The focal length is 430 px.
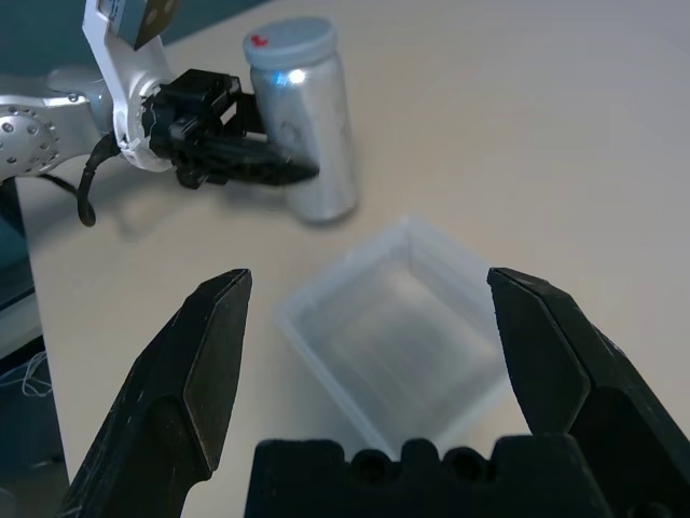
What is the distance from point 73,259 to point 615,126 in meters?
0.447

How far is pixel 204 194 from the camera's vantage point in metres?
0.375

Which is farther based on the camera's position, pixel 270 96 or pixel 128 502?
pixel 270 96

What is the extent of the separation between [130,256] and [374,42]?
1.294ft

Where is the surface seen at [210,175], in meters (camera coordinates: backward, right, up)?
(-0.279, -0.084, 0.053)

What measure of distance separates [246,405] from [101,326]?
131 millimetres

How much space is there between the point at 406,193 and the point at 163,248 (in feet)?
0.642

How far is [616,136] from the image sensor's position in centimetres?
32.6

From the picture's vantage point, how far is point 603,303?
235 mm

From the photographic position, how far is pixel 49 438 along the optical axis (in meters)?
0.988

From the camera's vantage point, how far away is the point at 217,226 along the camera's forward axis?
0.343 m

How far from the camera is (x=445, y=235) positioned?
0.943ft

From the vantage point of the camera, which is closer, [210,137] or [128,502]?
[128,502]

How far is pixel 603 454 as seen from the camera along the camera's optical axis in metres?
0.078

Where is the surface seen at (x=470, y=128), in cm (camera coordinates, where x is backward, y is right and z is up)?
(-37.0, 11.4, 11.1)

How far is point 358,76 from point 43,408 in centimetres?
110.6

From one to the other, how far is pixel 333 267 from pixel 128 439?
0.228 metres

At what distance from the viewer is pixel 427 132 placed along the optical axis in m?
0.381

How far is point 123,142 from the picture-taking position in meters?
0.272

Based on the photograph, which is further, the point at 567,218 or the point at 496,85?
the point at 496,85

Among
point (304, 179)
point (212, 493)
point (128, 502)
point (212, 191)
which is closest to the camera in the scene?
point (128, 502)

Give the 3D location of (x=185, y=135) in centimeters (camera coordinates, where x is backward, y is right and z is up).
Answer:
(-25.6, -9.2, 7.3)

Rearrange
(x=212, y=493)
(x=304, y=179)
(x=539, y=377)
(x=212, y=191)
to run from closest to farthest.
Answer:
(x=539, y=377) < (x=212, y=493) < (x=304, y=179) < (x=212, y=191)
